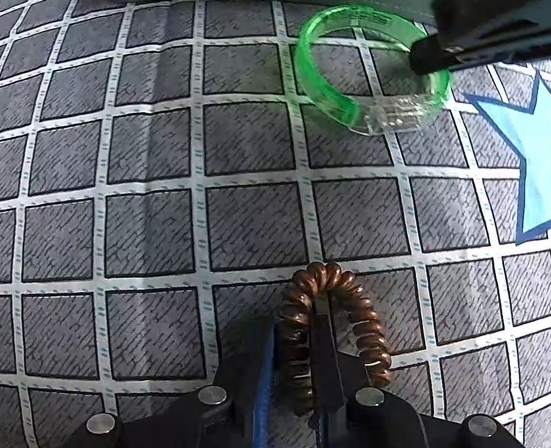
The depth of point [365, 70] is 16.9 cm.
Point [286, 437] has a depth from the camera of 11.8 cm.
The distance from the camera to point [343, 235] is 14.2 cm.
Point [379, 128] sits 15.2 cm from the camera.
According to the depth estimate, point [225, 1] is 17.8 cm from the camera.
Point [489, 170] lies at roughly 15.9 cm from the camera.
